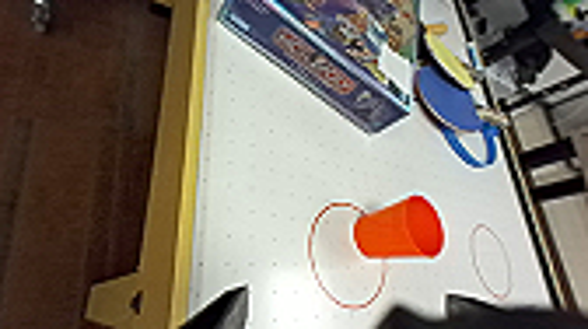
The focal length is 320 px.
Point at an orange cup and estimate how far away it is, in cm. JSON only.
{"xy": [397, 232], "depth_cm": 34.8}
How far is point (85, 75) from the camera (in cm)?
104.8
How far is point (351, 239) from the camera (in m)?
0.41
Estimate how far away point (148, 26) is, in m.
1.24
